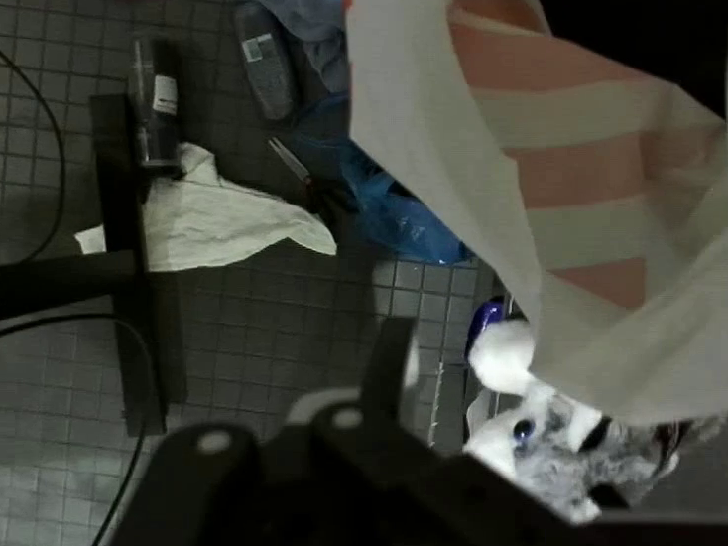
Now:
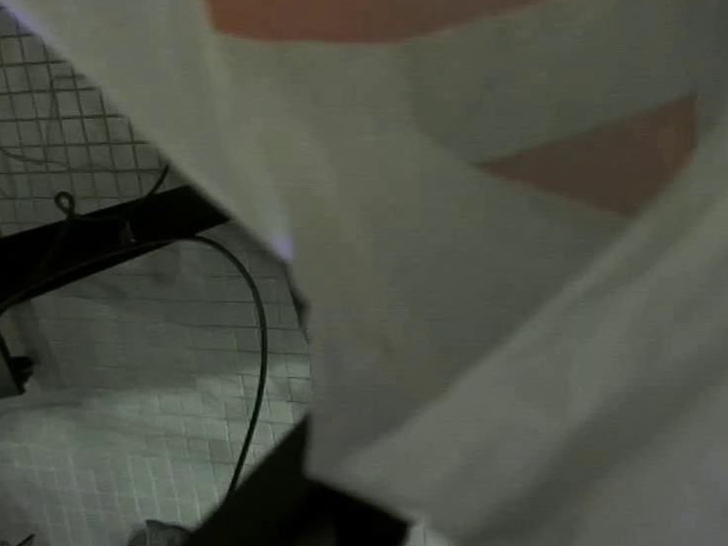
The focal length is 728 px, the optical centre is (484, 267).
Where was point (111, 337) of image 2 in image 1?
out of view
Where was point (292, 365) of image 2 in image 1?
[100, 461]
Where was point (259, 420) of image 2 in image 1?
[47, 519]
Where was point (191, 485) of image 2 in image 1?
out of view
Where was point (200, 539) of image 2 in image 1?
on the gripper
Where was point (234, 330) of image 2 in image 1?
[42, 416]
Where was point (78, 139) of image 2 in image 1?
out of view
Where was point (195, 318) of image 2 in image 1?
out of view
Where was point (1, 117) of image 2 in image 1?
out of view
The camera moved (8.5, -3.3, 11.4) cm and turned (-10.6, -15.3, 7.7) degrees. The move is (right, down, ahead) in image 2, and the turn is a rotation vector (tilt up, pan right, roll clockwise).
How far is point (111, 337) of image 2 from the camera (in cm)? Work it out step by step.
In image 1: out of view, so can't triangulate
Estimated depth ≈ 146.4 cm
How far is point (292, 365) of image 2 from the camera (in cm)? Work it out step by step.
In image 1: (100, 461)
Lens distortion: small
With the camera's turn undone = (100, 461) rotated by (10.6, 15.3, -7.7) degrees = (347, 342)
Disparity in x = 347 - 292 = 55 px
Pixels from centre = 347 - 484 = -137 px
Depth = (focal length · move right - pixels from centre · move ahead) / disparity = (728 · 8.5 - (-137) · 11.4) / 55 = (6188 - (-1561.8)) / 55 = 7749.8 / 55 = 140.9 cm
